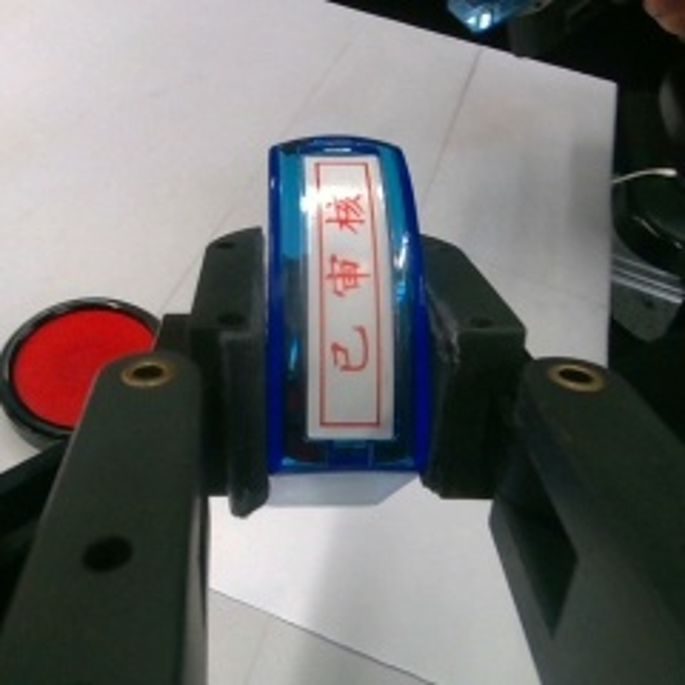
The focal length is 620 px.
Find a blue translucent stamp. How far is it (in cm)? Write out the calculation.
Position in the image: (346, 378)
Edge pixels: (348, 138), (348, 469)
Span in pixels = 469 − 138 = 331 px
Actual span ≈ 5.6 cm
Distance = focal length × actual span ÷ span in pixels = 620 × 5.6 ÷ 331 = 10.5 cm
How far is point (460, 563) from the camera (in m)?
0.221
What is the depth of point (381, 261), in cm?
9.9
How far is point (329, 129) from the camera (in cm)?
38.1
